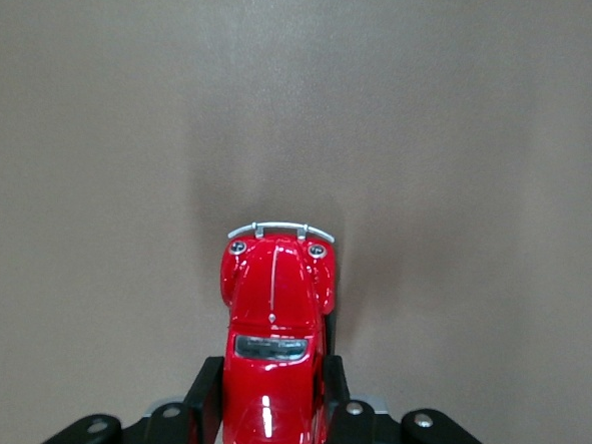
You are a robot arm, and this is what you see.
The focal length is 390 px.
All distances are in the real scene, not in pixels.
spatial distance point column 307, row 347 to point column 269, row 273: 3.0 centimetres
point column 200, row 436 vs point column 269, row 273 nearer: point column 200, row 436
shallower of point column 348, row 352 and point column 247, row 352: point column 247, row 352
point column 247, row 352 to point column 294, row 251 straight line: 4.0 centimetres
